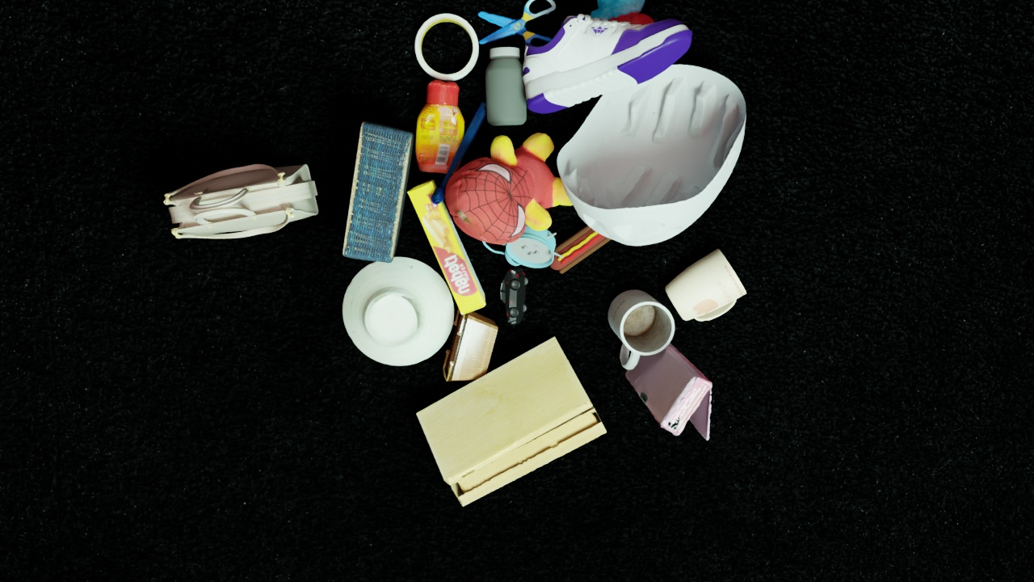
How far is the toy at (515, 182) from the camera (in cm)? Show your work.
Edges: (451, 217), (559, 177)
Real span parallel to the image plane ≈ 16.6 cm
Span in the image = √((559 - 451)² + (217 - 177)²) = 115 px
Focal length ≈ 740 px
Depth = focal length · real span / span in the image = 740 · 16.6 / 115 = 106.8 cm
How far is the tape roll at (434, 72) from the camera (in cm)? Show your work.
Edges: (446, 12), (446, 81)
Real span parallel to the image plane ≈ 10.1 cm
Span in the image = 81 - 12 = 69 px
Depth = focal length · real span / span in the image = 740 · 10.1 / 69 = 108.3 cm
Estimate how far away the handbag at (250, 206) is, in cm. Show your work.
Edges: (169, 214), (316, 187)
Real span parallel to the image plane ≈ 20.8 cm
Span in the image = √((316 - 169)² + (214 - 187)²) = 149 px
Depth = focal length · real span / span in the image = 740 · 20.8 / 149 = 103.3 cm
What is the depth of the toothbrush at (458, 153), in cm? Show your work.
Edges: (486, 106), (433, 204)
Real span parallel to the image plane ≈ 16.2 cm
Span in the image = √((486 - 433)² + (204 - 106)²) = 111 px
Depth = focal length · real span / span in the image = 740 · 16.2 / 111 = 108.0 cm
